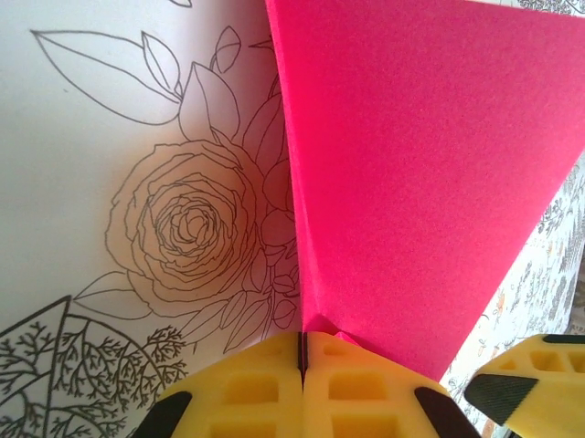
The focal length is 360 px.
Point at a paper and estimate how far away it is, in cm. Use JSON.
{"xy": [435, 114], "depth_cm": 8.8}
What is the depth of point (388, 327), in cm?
11.2
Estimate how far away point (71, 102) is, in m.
0.06
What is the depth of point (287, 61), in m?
0.09
